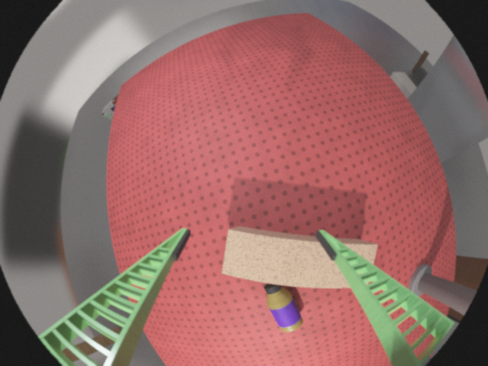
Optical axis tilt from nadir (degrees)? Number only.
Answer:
16
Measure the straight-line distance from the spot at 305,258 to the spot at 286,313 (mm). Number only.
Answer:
121
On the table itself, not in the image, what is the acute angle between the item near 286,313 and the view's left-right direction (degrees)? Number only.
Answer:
65
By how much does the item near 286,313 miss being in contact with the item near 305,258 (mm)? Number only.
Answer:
16
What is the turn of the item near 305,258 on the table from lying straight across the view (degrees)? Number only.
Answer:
9
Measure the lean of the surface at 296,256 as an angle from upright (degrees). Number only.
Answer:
90
